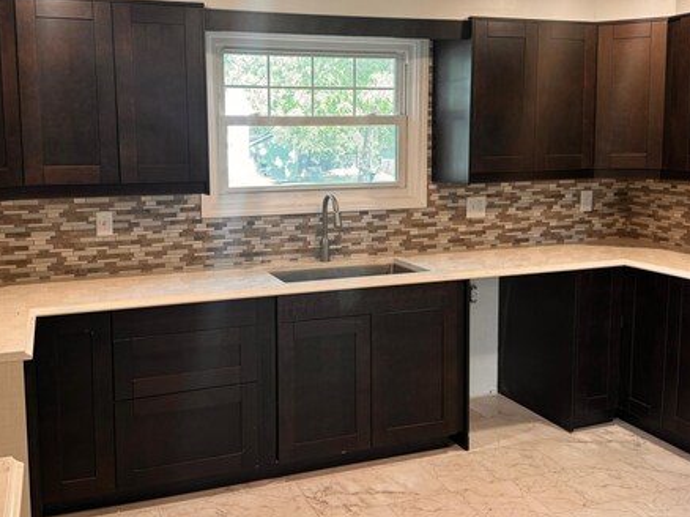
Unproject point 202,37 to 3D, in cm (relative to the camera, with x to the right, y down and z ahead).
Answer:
(-62, -96, 293)

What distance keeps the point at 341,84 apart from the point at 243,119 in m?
0.57

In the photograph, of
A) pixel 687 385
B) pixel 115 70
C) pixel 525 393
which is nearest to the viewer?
pixel 115 70

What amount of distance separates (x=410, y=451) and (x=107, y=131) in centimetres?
202

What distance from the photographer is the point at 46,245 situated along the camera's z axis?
306 centimetres

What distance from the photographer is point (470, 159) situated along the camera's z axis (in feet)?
11.7

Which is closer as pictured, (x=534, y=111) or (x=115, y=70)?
(x=115, y=70)

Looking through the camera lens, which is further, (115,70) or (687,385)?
(687,385)

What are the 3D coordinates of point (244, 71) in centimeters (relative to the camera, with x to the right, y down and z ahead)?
(-50, -93, 339)

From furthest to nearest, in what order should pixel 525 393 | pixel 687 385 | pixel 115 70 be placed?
pixel 525 393 → pixel 687 385 → pixel 115 70

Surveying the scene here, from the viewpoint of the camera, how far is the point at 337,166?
369 cm

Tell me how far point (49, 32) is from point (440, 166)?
204 cm

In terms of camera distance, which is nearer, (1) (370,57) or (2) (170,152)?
(2) (170,152)

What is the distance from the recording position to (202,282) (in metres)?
3.01

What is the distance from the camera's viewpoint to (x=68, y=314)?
259 centimetres

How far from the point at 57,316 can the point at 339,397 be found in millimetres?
1256

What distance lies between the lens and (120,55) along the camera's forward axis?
2793 mm

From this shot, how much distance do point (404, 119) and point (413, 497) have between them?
6.19 feet

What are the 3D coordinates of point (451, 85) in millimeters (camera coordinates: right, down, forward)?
(547, -894, 3621)

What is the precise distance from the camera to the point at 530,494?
120 inches

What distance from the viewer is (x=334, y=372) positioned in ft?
10.2

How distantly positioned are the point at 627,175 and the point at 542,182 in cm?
46

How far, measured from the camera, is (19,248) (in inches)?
118
